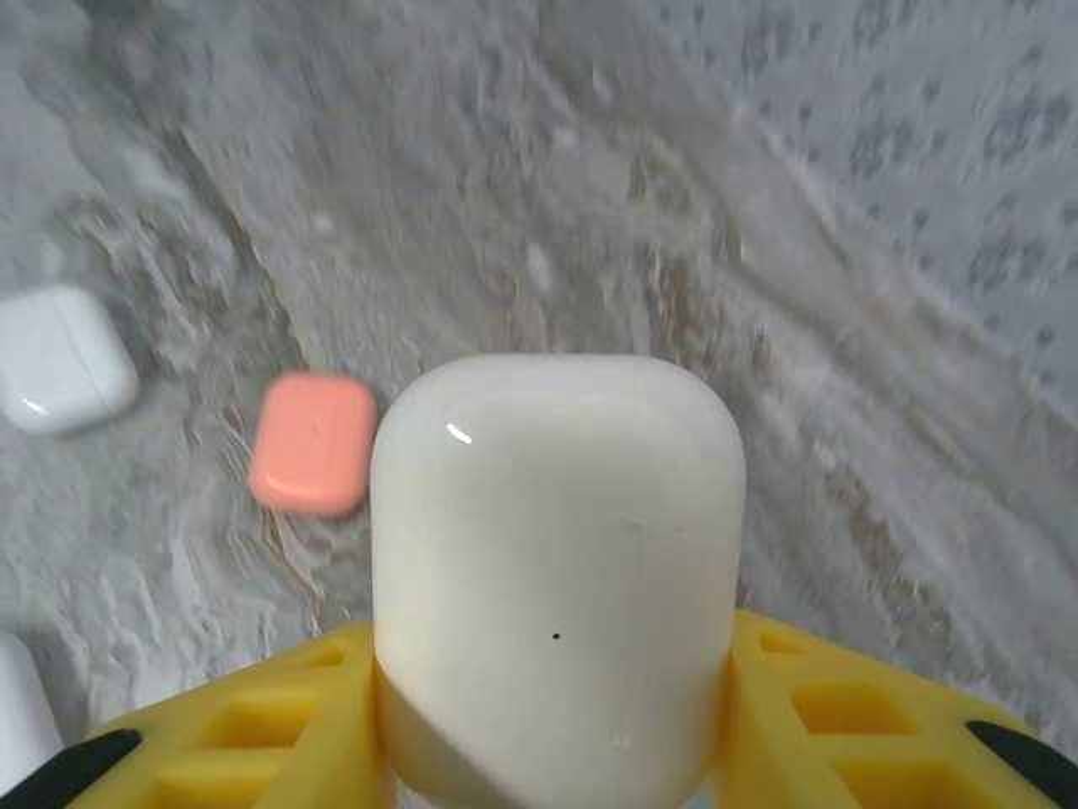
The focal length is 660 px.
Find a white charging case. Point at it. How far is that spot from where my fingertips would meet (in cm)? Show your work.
Where the fingertips would meet: pixel (549, 653), depth: about 9.4 cm
White charging case: pixel (560, 496), depth: about 7.3 cm
Ahead = object depth - fingertip depth = 7.3 - 9.4 = -2.1 cm
Right of the fingertips: about 0.1 cm
Down from the fingertips: about -2.5 cm
Straight-line distance = sqrt(ahead^2 + right^2 + down^2) = sqrt((-2.1)^2 + 0.1^2 + (-2.5)^2) = 3.3 cm
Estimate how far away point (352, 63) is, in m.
0.39
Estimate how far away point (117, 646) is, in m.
0.22
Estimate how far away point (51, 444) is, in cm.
24.6
